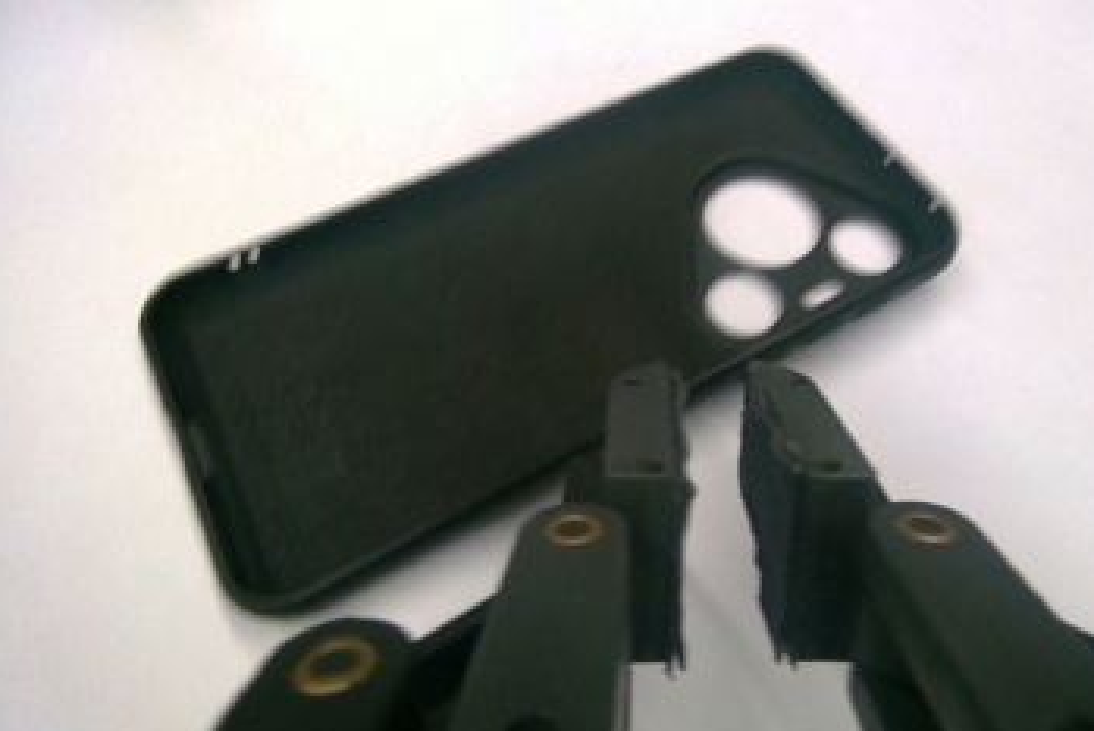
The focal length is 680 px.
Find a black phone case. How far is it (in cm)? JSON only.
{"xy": [393, 349], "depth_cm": 14.5}
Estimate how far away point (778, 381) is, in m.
0.095
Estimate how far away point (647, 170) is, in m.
0.170
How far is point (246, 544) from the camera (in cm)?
12.5
